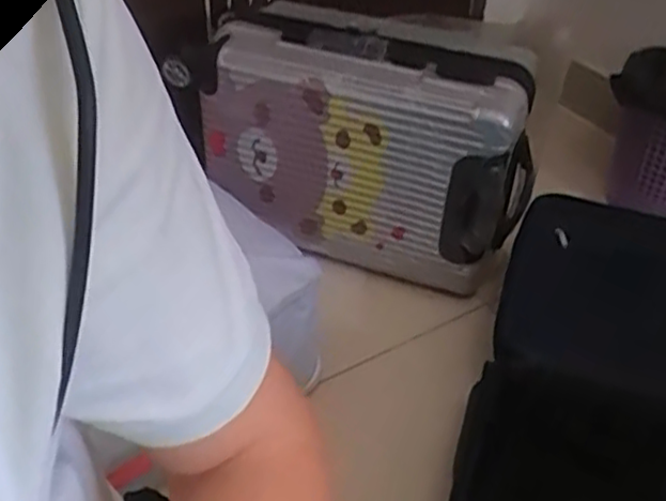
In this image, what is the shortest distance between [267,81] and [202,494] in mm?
820

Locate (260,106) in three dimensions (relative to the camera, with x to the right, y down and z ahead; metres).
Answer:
(-0.106, -0.209, 1.075)

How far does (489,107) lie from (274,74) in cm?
32.0

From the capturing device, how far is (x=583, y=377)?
952 mm

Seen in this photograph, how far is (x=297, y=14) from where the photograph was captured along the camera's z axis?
116.5 cm

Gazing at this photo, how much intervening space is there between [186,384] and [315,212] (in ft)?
2.833

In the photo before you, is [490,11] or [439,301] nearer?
[439,301]

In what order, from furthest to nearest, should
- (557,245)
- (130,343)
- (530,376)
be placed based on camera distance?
(557,245)
(530,376)
(130,343)

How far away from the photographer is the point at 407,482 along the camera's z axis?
1.046m

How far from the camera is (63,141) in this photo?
214mm

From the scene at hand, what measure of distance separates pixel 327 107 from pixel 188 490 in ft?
2.488

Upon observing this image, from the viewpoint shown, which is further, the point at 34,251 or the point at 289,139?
the point at 289,139

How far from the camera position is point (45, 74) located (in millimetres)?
212

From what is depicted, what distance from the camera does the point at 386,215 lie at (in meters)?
1.118

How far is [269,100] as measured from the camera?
1.076m

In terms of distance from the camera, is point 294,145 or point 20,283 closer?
point 20,283

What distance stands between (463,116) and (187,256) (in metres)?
0.716

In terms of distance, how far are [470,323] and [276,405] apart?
0.757 meters

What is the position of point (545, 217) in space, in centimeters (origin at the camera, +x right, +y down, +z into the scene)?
(30.9, -4.7, 107.7)

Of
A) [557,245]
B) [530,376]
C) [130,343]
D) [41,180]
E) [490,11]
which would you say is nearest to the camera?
[41,180]

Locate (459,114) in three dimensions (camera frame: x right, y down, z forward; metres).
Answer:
(0.160, -0.173, 0.940)

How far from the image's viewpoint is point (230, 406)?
29.9 cm

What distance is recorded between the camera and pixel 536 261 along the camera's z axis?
110.7 centimetres
